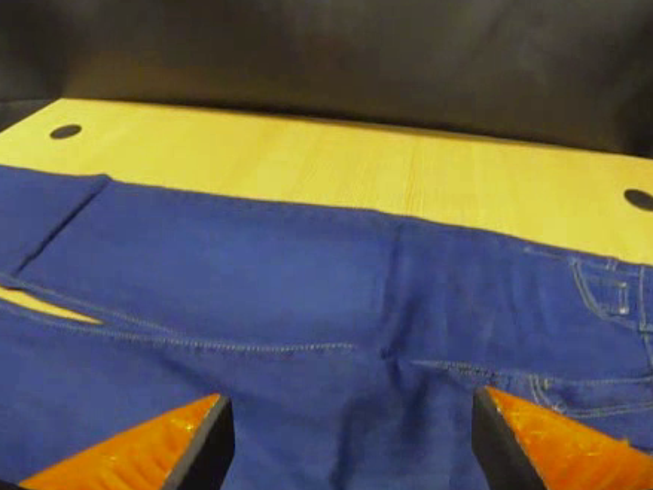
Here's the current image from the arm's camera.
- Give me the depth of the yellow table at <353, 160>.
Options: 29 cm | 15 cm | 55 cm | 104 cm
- 55 cm
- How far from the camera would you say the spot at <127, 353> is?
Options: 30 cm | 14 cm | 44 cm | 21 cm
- 30 cm
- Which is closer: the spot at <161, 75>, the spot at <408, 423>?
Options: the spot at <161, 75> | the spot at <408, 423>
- the spot at <408, 423>
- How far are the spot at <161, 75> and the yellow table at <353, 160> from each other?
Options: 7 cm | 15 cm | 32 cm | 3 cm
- 32 cm
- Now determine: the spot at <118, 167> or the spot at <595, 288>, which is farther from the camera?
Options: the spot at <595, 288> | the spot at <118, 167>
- the spot at <118, 167>
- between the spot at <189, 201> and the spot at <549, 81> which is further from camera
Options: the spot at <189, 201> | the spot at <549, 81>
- the spot at <549, 81>
